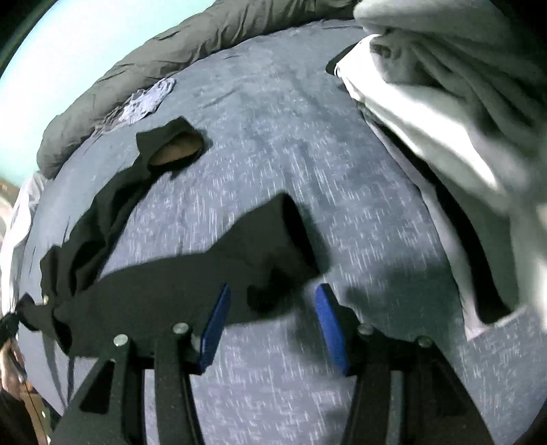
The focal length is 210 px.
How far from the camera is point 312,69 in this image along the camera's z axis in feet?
1.03

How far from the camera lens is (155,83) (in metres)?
0.52

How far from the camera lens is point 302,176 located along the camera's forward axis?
223 mm

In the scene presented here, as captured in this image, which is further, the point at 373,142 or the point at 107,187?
the point at 107,187

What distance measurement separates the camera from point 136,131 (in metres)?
0.42

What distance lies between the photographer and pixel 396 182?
0.602ft

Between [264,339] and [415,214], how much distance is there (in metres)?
0.18

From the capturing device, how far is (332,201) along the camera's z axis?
0.20 m

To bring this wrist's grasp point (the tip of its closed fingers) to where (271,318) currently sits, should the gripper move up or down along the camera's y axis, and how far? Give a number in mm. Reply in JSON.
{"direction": "down", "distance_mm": 37}

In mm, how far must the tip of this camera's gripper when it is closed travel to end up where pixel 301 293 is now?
54

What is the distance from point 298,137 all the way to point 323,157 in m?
0.05

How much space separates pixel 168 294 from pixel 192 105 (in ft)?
1.28

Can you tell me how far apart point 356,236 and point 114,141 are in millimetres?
679

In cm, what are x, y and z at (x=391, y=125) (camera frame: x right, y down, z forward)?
(9.7, -8.8, 13.3)

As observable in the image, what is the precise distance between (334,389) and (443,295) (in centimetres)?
12.2

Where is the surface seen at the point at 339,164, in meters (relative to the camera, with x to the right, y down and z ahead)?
(0.074, -0.077, 0.214)

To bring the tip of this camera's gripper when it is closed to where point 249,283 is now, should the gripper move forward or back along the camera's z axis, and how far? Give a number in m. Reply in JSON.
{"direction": "forward", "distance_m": 0.056}

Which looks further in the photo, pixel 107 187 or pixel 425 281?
pixel 107 187

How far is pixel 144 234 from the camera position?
266 mm

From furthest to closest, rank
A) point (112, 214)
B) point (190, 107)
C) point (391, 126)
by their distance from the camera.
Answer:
point (190, 107) → point (112, 214) → point (391, 126)

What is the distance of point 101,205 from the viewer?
28.0 centimetres

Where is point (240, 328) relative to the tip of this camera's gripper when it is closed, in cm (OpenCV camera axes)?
(-3.1, 5.1, 5.1)

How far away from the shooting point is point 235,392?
0.505 feet

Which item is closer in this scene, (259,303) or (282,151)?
(259,303)

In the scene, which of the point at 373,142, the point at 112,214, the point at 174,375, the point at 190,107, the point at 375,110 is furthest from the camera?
the point at 190,107

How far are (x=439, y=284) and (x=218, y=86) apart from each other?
527mm

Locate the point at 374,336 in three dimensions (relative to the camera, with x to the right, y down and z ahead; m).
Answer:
(0.041, 0.040, 0.069)
